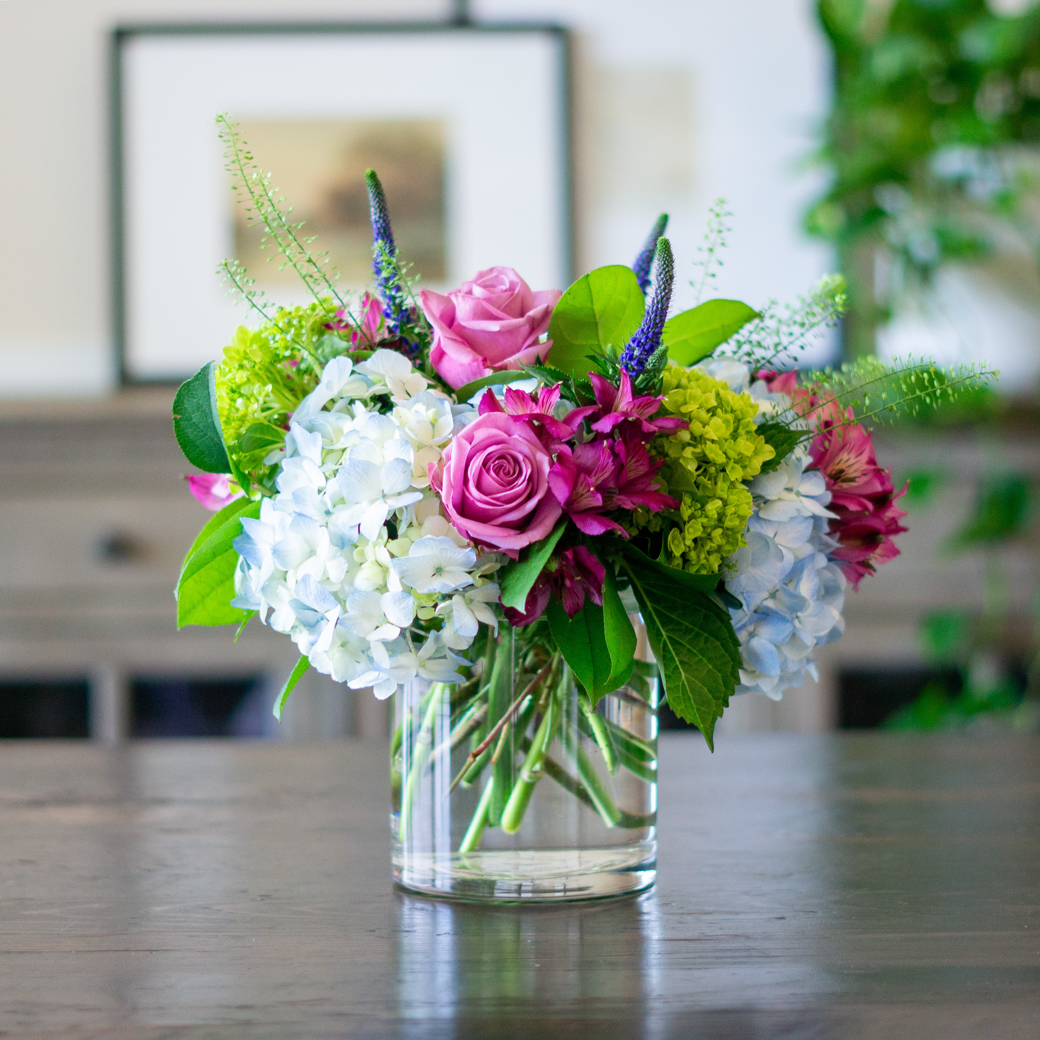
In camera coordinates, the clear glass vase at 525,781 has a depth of 0.836 m.
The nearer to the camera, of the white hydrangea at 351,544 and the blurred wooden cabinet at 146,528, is the white hydrangea.
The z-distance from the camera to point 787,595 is 0.826 m.
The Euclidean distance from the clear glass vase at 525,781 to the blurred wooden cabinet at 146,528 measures 1.259 m.
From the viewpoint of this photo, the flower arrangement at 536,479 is 0.767 m away.
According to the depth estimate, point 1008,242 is 2.176 m from the camera.
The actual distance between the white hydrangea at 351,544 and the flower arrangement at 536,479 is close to 0.089 m.
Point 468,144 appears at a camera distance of 2.213 m.
